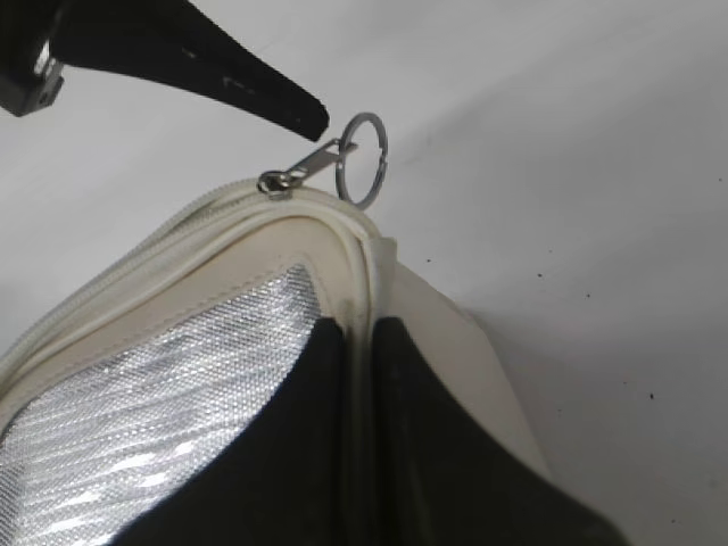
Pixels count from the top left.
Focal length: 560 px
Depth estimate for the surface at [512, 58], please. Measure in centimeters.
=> 27.4
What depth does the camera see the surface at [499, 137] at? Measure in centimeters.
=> 26.3
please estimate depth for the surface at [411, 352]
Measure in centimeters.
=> 10.1
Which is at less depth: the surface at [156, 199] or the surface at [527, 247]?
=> surface at [527, 247]
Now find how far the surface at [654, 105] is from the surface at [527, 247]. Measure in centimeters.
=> 8.0
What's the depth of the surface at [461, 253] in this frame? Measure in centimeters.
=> 25.2
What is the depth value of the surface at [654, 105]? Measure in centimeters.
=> 23.7
